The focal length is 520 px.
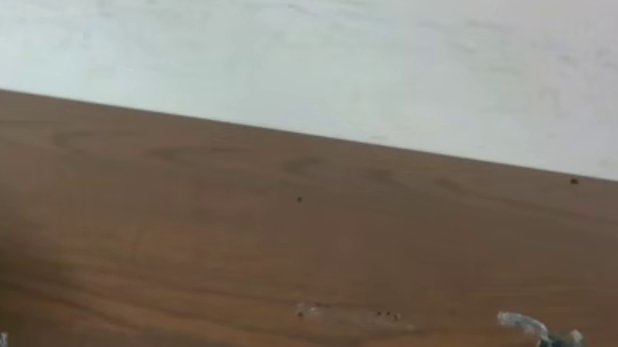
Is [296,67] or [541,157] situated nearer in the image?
[296,67]

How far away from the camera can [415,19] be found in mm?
577

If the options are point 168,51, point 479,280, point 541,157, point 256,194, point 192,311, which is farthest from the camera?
point 541,157

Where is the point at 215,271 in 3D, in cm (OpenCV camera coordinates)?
(-6.9, 7.2, 37.3)

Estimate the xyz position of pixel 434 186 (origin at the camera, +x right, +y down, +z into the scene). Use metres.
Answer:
(0.130, 0.014, 0.560)

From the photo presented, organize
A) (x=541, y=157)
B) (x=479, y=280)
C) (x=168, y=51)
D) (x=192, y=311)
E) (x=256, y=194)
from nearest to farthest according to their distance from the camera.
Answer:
1. (x=192, y=311)
2. (x=479, y=280)
3. (x=256, y=194)
4. (x=168, y=51)
5. (x=541, y=157)

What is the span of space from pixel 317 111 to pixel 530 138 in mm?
254

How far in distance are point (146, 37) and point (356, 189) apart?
28.4 centimetres

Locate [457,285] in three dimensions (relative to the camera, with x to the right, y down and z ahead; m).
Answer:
(0.114, 0.088, 0.415)

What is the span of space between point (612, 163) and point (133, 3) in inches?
23.12

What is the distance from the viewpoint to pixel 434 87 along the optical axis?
60.9 cm

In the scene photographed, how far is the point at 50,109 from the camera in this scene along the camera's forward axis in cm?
56.1

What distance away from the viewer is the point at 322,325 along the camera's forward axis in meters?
0.34

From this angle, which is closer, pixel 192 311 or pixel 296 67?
pixel 192 311

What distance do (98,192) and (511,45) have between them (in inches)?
18.04

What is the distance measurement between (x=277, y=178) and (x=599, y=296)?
0.29 m

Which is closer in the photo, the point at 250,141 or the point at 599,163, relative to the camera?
the point at 250,141

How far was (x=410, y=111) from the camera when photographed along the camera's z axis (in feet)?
2.03

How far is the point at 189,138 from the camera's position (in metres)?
0.56

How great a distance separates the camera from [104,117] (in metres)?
0.56

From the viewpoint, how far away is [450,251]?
17.92 inches

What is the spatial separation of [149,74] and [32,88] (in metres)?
0.14

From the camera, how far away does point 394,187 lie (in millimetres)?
540
